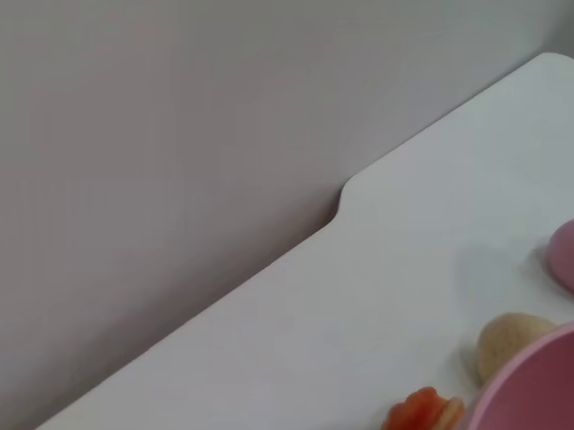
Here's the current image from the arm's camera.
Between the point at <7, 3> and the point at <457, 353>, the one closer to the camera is the point at <7, 3>.
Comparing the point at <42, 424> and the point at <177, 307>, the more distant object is the point at <177, 307>.
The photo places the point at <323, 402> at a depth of 390mm.
